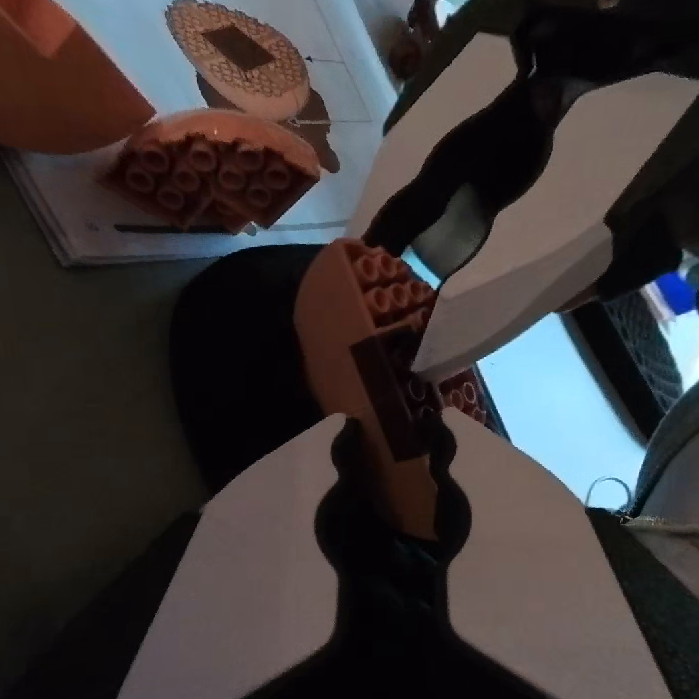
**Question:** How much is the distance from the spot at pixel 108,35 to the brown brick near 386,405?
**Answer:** My estimate is 13.3 cm.

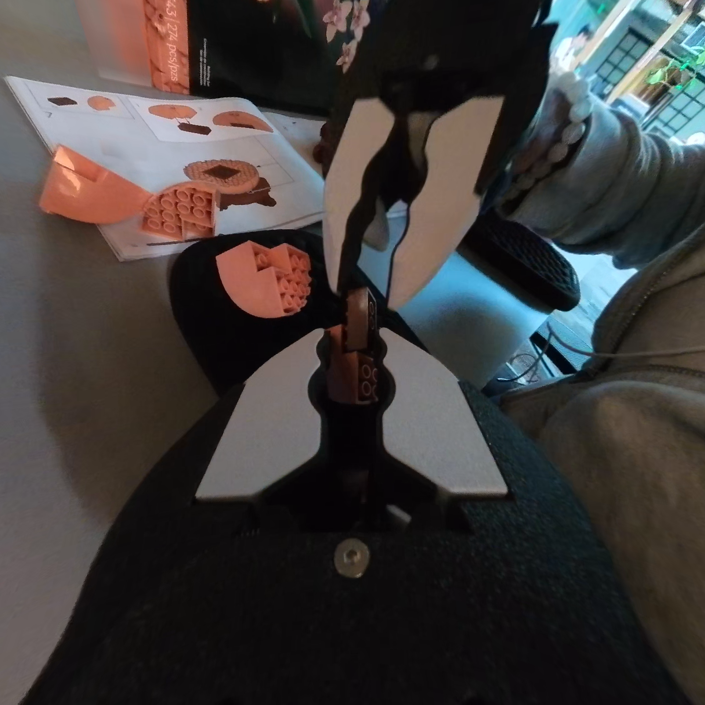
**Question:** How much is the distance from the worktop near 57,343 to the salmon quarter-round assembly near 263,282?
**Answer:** My estimate is 9.4 cm.

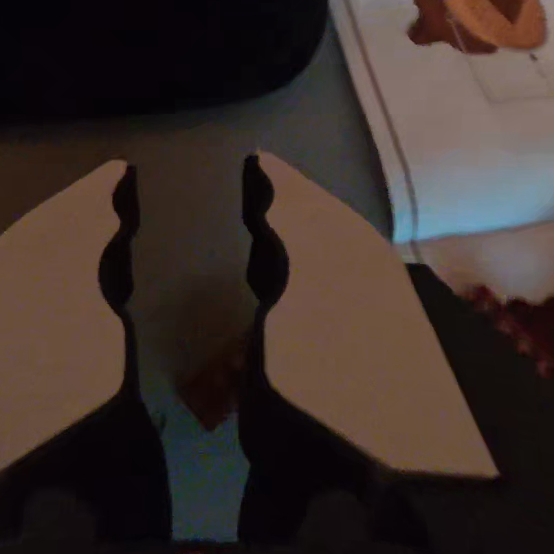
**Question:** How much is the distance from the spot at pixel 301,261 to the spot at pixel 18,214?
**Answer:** My estimate is 11.6 cm.

